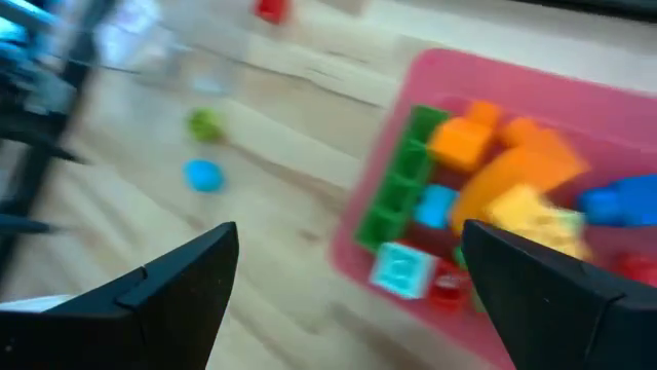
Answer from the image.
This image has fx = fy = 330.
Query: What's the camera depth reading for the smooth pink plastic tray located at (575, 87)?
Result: ~26 cm
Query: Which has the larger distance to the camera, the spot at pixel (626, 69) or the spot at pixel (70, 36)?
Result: the spot at pixel (70, 36)
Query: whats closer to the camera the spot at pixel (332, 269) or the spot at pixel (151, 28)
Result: the spot at pixel (332, 269)
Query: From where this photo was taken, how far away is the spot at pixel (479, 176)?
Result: ~25 cm
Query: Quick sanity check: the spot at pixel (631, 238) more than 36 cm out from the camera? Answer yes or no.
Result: no
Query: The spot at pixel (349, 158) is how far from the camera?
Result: ~34 cm
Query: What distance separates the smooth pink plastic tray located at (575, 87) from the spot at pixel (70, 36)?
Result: ~76 cm
